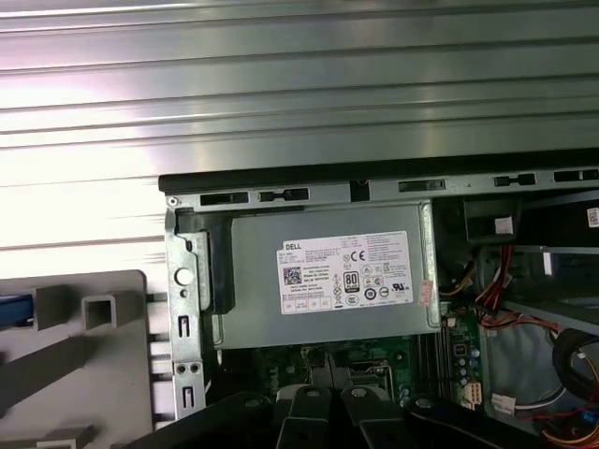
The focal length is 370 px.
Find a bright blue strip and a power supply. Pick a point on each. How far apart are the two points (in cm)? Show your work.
Bright blue strip: at (14, 311), depth ≈ 30.7 cm
Power supply: at (328, 282), depth ≈ 21.6 cm
Offset in the image plane ≈ 25.8 cm
Depth offset = 30.7 - 21.6 = 9.1 cm
Straight-line distance = √(offset in the image plane² + depth offset²) = √(25.8² + 9.1²) = 27.4 cm
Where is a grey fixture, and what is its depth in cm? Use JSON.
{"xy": [76, 366], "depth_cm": 34.9}
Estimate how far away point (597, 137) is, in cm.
38.7
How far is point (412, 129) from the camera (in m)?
0.381
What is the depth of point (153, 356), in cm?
36.7
